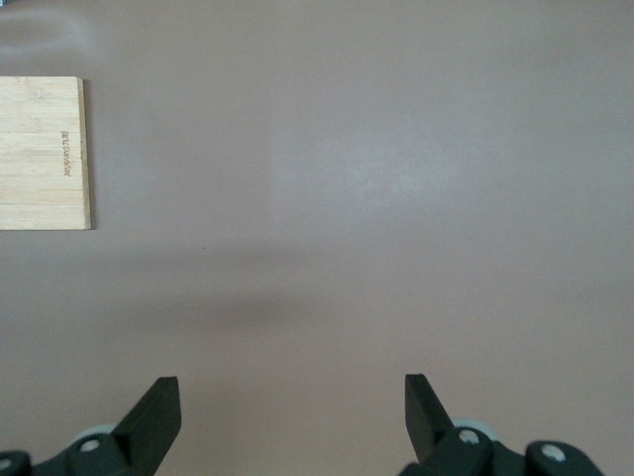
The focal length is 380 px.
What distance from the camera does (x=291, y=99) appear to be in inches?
23.67

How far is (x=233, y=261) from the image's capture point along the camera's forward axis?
62.7 centimetres

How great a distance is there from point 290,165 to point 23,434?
65.4 cm

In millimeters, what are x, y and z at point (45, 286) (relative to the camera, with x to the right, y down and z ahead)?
(-458, 78, 634)

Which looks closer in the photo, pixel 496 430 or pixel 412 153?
pixel 412 153

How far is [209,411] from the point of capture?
2.141ft

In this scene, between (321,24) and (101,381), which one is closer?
(321,24)

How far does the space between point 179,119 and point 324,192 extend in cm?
25.7

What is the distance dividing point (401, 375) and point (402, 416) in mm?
74

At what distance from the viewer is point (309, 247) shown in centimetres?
62.4

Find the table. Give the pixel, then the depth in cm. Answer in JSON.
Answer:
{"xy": [292, 398], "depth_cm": 64.9}

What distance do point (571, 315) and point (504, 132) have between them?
322 millimetres

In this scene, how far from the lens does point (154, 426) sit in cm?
12.7

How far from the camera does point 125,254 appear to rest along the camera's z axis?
62.7cm

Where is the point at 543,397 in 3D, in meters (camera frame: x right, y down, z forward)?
(0.381, 0.267, 0.645)

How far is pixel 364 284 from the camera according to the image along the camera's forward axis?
0.629 m

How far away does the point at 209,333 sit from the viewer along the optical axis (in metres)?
0.639
